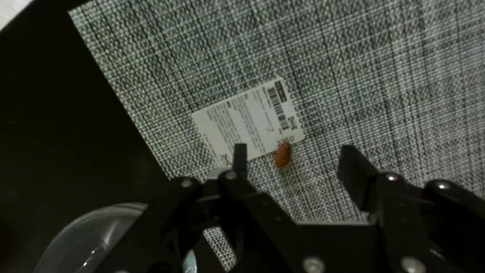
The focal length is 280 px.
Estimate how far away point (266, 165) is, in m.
0.192
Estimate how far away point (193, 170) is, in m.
0.191
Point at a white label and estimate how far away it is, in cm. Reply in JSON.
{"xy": [248, 119], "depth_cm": 17.8}
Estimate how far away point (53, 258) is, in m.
0.161
